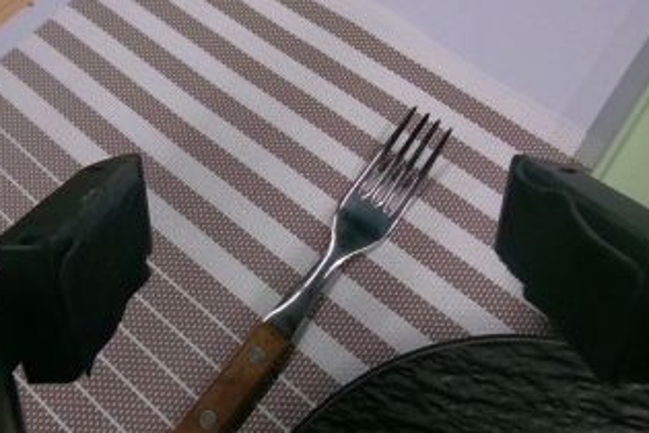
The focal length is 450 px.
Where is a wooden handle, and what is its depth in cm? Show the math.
Location: (227, 398)
Endpoints: (215, 381), (248, 408)
Size in pixels = sqrt((248 - 215)^2 + (408 - 381)^2) = 43 px
Actual size: about 1.6 cm
Distance from the camera = focal length * actual size / size in pixels = 450 * 1.6 / 43 = 16.7 cm
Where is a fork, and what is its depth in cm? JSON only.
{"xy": [390, 180], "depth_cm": 19.4}
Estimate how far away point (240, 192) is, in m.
0.195
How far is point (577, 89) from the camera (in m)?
0.206
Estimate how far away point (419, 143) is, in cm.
20.0
